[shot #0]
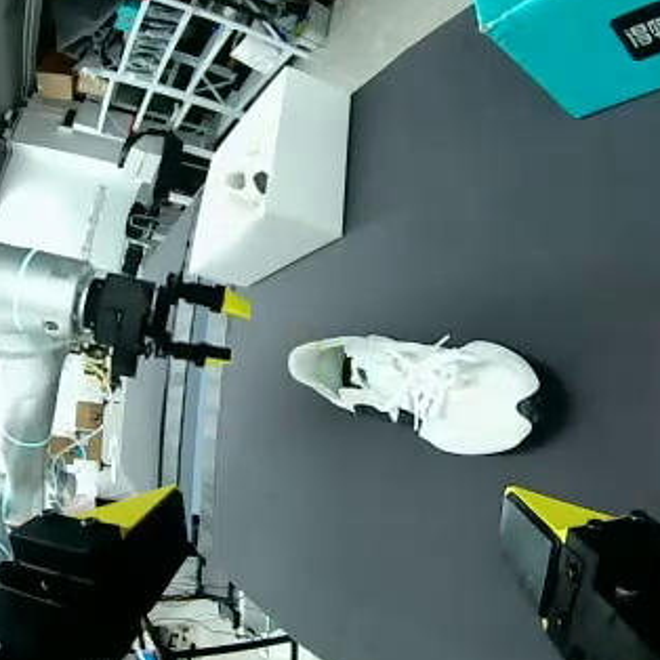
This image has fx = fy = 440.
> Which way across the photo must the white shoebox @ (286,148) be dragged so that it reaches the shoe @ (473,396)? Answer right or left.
right
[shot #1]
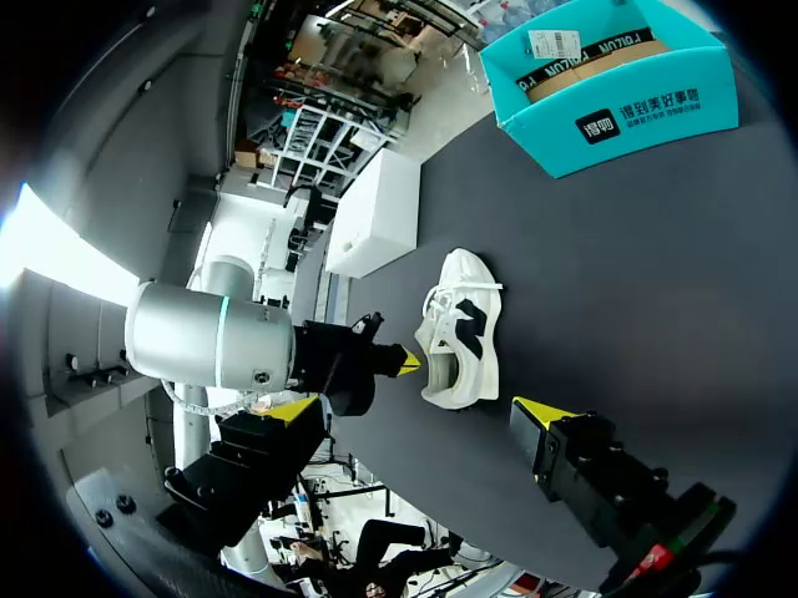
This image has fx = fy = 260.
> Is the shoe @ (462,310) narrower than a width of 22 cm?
yes
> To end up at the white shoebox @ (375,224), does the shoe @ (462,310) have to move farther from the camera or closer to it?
farther
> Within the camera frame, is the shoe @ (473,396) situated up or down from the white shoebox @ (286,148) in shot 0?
down
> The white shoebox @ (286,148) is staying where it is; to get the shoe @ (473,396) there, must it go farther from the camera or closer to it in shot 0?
farther
